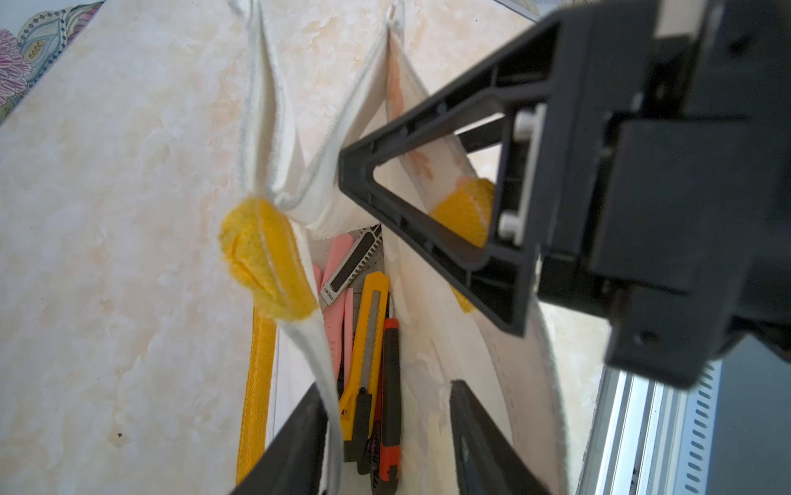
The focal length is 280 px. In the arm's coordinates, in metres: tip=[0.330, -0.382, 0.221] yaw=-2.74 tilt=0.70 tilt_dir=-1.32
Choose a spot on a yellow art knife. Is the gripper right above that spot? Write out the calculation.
Yellow art knife: pixel (369, 338)
Spot straight below the gripper: (369, 341)
Gap right in the picture ≈ -0.001 m
Gap up in the picture ≈ 0.003 m
Picture right, in the arm's axes = (cos(yaw), sin(yaw)) = (cos(-2.74), sin(-2.74)) = (-0.920, -0.391)
Picture up, in the arm's axes = (-sin(yaw), cos(yaw)) = (0.391, -0.920)
Move = gap right × picture right + gap up × picture up = -0.001 × (-0.920, -0.391) + 0.003 × (0.391, -0.920) = (0.002, -0.002) m
Goal = tip + move = (0.330, -0.382) + (0.002, -0.002) = (0.332, -0.384) m
Length of the move = √(0.002² + (-0.002)²) = 0.003 m
Lined up (within 0.02 m)? 0.003 < 0.02, so yes
